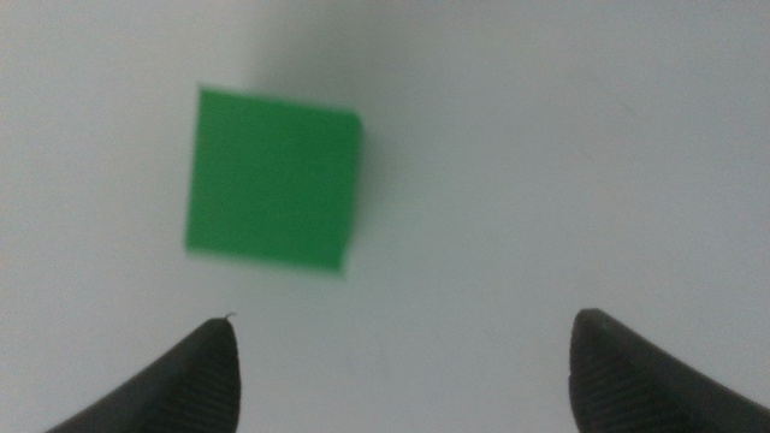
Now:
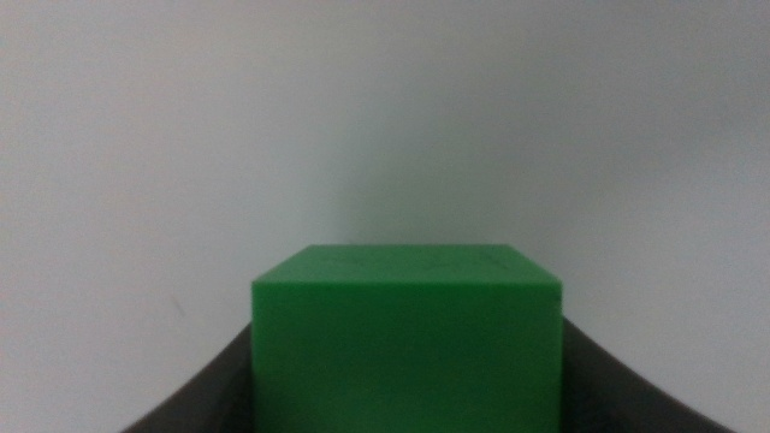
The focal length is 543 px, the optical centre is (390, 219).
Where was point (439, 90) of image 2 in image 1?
[396, 90]
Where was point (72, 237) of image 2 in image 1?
[121, 189]
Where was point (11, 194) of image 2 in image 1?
[77, 155]
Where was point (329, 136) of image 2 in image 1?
hidden
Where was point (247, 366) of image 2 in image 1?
on the gripper
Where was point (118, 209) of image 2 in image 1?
[157, 169]
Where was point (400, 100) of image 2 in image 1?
[367, 96]
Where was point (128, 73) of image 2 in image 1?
[170, 70]
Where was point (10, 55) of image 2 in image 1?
[83, 53]
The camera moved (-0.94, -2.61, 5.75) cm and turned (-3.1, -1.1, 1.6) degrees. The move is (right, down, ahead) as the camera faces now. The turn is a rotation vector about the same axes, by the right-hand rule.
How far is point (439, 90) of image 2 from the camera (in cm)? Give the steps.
Same point in image 1: (396, 90)
Lens distortion: small
Corrected for the turn = (396, 90) rotated by (3.1, 1.1, -1.6) degrees = (403, 58)
Parallax in x = 403 − 439 = -36 px
Pixels from centre = 403 − 390 = 13 px
Depth = (focal length × move right − pixels from centre × move ahead) / parallax = (543 × (-0.94) − 13 × 5.75) / (-36) = (-510.42 − 74.75) / (-36) = -585.17 / (-36) = 16.3 cm
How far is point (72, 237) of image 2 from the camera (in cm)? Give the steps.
Same point in image 1: (121, 189)
Lens distortion: small
Corrected for the turn = (121, 189) rotated by (3.1, 1.1, -1.6) degrees = (132, 167)
Parallax in y = 167 − 237 = -70 px
Pixels from centre = 167 − 219 = -52 px
Depth = (focal length × move down − pixels from centre × move ahead) / parallax = (543 × (-2.61) − (-52) × 5.75) / (-70) = (-1417.23 − (-299)) / (-70) = -1118.23 / (-70) = 16.0 cm
